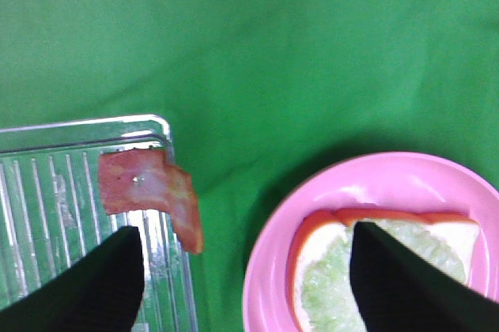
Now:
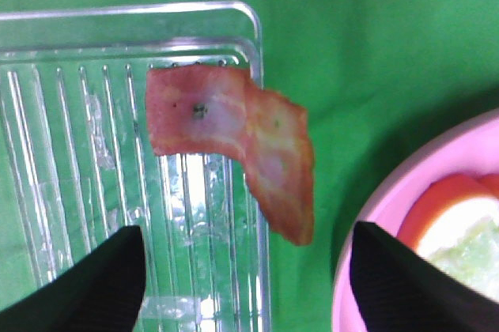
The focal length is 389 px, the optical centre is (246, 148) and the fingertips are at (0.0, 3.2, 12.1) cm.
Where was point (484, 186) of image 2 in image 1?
[335, 216]
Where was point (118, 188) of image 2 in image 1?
[79, 242]
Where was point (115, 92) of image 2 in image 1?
[75, 171]
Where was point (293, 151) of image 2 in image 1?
[187, 198]
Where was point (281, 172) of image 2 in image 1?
[183, 212]
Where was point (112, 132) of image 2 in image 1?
[74, 200]
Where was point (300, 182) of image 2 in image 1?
[192, 215]
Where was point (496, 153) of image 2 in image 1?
[344, 195]
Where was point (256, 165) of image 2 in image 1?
[173, 211]
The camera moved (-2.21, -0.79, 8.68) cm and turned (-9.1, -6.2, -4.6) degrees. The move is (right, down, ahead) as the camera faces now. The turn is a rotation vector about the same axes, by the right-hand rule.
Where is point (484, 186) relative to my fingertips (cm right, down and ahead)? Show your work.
In image 1: (335, 216)
Lens distortion: small
Without the rotation = (335, 216) rotated by (9.1, 6.2, 4.6) degrees = (375, 163)
Shift in x = 375 - 484 = -109 px
Pixels from centre = 375 - 246 = 129 px
Depth = (focal length · move right - pixels from centre · move ahead) / shift = (389 · (-2.21) - 129 · 8.68) / (-109) = (-859.69 - 1119.72) / (-109) = -1979.41 / (-109) = 18.2 cm
Right of the camera = (x - centre x) · depth / focal length = (484 - 246) · 18.2 / 389 = 11.1 cm
Down from the camera = (y - centre y) · depth / focal length = (186 - 148) · 18.2 / 389 = 1.8 cm
From the fingertips = (right, down, depth) - fingertips = (11.1, 1.8, 18.2) - (0.0, 3.2, 12.1) = (11.1, -1.4, 6.1) cm
Between the fingers? no
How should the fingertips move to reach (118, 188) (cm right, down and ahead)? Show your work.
In image 1: (79, 242)
Lens distortion: small
Without the rotation = (79, 242) rotated by (9.1, 6.2, 4.6) degrees = (126, 165)
Shift in y = 165 - 188 = -23 px
Pixels from centre = 165 - 148 = 17 px
Depth = (focal length · move down - pixels from centre · move ahead) / shift = (389 · (-0.79) - 17 · 8.68) / (-23) = (-307.31 - 147.56) / (-23) = -454.87 / (-23) = 19.8 cm
Right of the camera = (x - centre x) · depth / focal length = (118 - 246) · 19.8 / 389 = -6.5 cm
Down from the camera = (y - centre y) · depth / focal length = (188 - 148) · 19.8 / 389 = 2.0 cm
From the fingertips = (right, down, depth) - fingertips = (-6.5, 2.0, 19.8) - (0.0, 3.2, 12.1) = (-6.5, -1.2, 7.7) cm
Between the fingers? no
